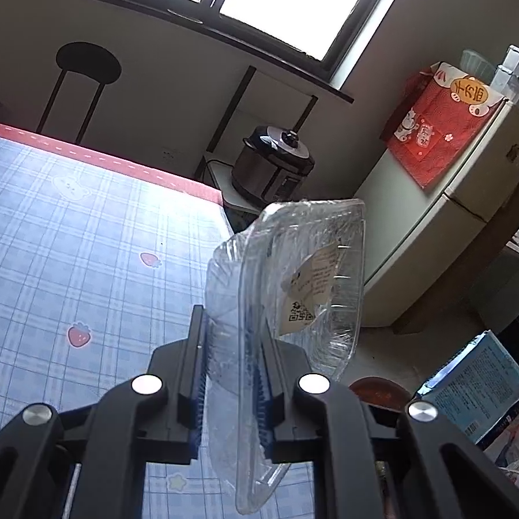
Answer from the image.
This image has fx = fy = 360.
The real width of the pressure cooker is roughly 25 centimeters.
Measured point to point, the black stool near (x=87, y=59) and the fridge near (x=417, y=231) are 145 centimeters apart.
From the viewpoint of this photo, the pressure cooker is 126 centimeters away.
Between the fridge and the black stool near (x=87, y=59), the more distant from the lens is the fridge.
